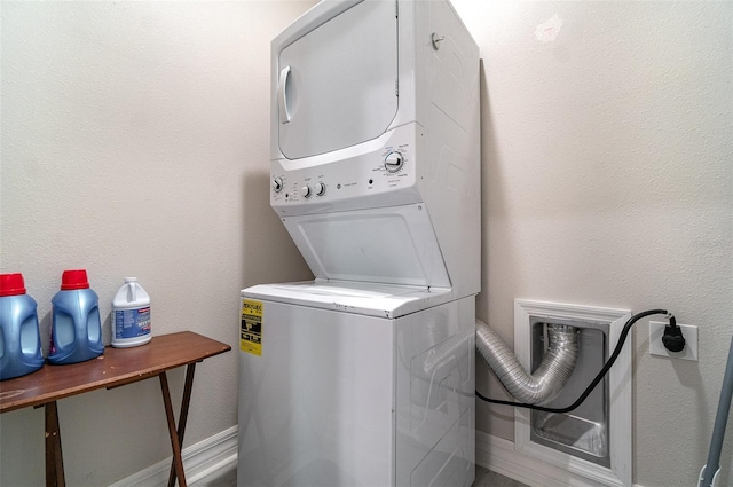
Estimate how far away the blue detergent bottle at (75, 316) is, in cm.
99.1
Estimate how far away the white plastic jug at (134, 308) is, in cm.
114.1
